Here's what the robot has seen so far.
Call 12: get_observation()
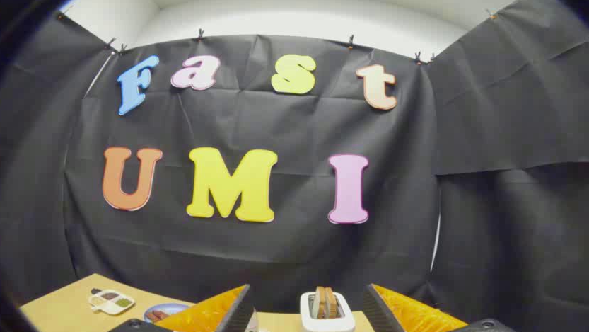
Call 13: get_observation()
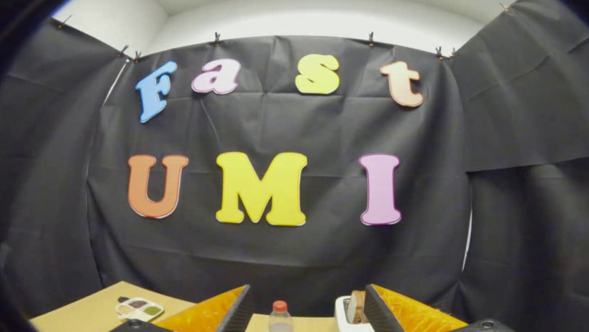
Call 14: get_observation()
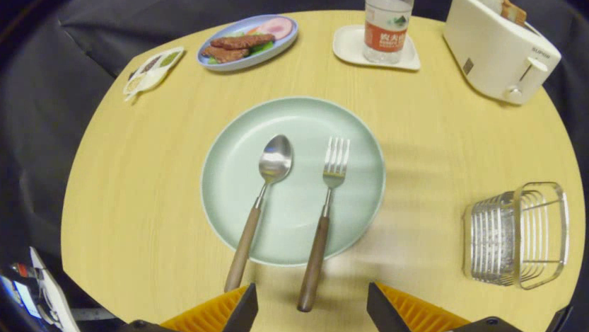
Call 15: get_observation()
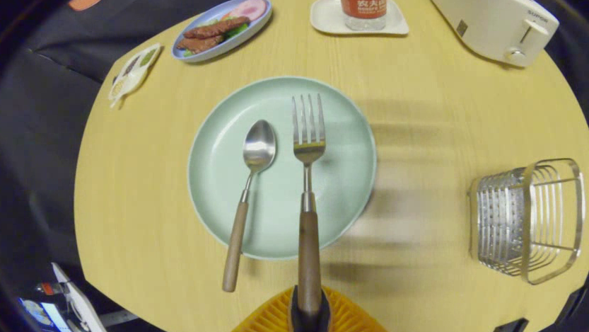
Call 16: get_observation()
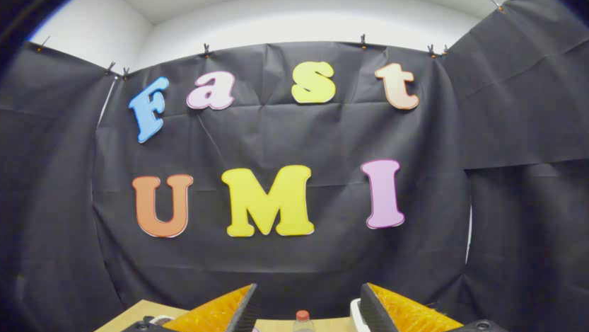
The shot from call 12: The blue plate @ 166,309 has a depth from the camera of 0.51 m.
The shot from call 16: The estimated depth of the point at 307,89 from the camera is 0.89 m.
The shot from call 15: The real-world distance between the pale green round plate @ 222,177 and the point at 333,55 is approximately 0.23 m.
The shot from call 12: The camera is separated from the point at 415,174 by 0.88 m.
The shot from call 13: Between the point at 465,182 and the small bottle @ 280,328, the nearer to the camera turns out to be the small bottle @ 280,328.
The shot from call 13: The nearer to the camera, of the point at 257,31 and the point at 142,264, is the point at 142,264.
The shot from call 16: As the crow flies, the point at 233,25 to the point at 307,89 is 0.67 m.
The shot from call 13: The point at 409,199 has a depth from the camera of 0.80 m.
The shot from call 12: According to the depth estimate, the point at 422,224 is 0.83 m from the camera.
